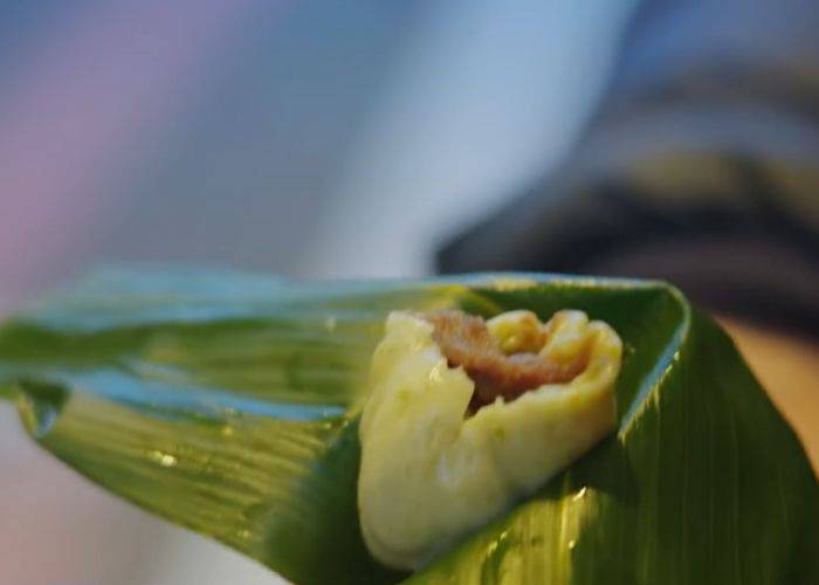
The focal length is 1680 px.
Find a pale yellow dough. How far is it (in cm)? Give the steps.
Pixel: (477, 449)
Edge pixels: (358, 508), (616, 335)
Span in pixels = sqrt((616 - 358)**2 + (508 - 335)**2) = 311 px
Physical span ~ 5.8 cm
Distance = focal length * physical span / span in pixels = 1680 * 5.8 / 311 = 31.3 cm
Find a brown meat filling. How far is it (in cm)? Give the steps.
Pixel: (493, 359)
Edge pixels: (424, 317), (564, 383)
Span in pixels = sqrt((564 - 424)**2 + (383 - 317)**2) = 155 px
Physical span ~ 2.9 cm
Distance = focal length * physical span / span in pixels = 1680 * 2.9 / 155 = 31.4 cm
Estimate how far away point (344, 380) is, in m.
0.361
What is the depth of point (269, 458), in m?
0.347
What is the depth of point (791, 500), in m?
0.327
